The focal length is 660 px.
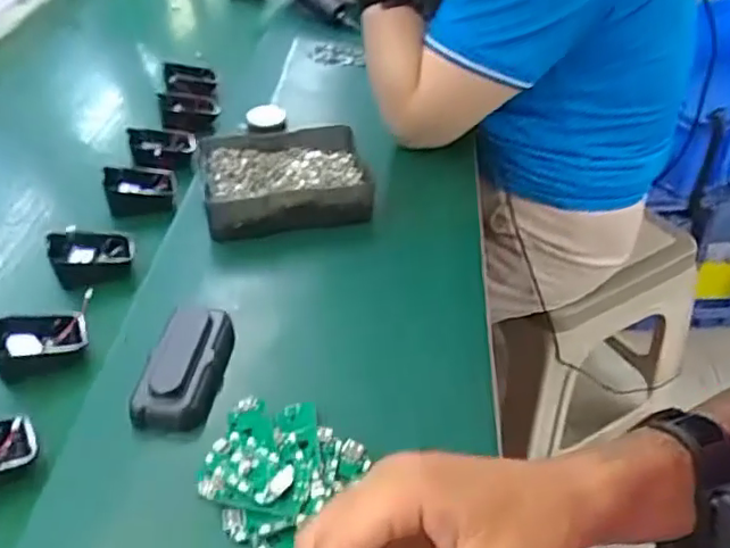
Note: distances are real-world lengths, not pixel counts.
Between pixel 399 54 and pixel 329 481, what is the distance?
474 millimetres

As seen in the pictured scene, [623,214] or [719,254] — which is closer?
[623,214]

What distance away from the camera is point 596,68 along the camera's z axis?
2.274 feet

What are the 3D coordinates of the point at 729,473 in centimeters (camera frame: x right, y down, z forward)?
(18.3, 10.0, 32.9)

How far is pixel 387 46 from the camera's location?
697mm

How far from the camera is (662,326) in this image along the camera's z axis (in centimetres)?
107.8

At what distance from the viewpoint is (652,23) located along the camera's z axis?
2.225 ft

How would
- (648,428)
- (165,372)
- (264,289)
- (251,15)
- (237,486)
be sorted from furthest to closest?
(251,15)
(264,289)
(165,372)
(237,486)
(648,428)

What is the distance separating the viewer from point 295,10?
0.994m

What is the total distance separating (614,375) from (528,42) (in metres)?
0.794

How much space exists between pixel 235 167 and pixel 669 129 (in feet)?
1.655

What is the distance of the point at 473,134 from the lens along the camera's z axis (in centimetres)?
72.6

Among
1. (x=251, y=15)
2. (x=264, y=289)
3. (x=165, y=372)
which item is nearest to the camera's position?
(x=165, y=372)

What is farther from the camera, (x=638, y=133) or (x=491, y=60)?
(x=638, y=133)

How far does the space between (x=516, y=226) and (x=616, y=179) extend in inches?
5.20

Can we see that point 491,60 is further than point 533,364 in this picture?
No

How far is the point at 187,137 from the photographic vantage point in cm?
73.4

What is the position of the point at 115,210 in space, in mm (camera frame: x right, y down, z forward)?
(-248, -63, 653)

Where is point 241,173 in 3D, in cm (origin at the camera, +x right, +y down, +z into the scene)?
(-12.4, -10.1, 66.0)

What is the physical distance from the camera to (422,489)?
0.256 m

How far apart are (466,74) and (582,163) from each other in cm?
20.2

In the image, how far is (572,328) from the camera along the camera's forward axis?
0.919 m

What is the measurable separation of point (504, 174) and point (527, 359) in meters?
0.275
